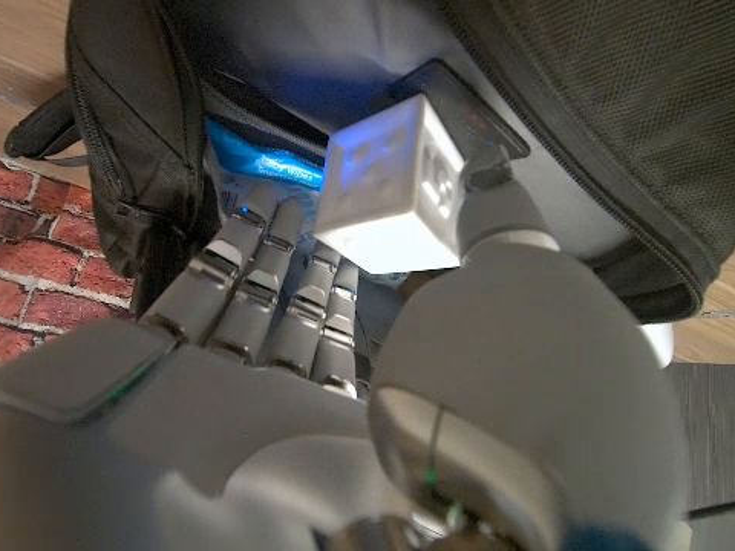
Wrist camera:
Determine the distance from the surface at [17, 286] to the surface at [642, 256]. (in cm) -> Roughly 80.7 cm in a straight line.
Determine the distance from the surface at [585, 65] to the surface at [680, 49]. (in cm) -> Roughly 2.7 cm in a straight line.
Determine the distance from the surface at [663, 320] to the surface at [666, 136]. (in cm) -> Roughly 8.9 cm in a straight line.
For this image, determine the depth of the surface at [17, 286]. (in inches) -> Maybe 20.3 in.
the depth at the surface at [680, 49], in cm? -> 11.2 cm from the camera.
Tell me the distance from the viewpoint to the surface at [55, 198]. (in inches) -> 24.0 in.
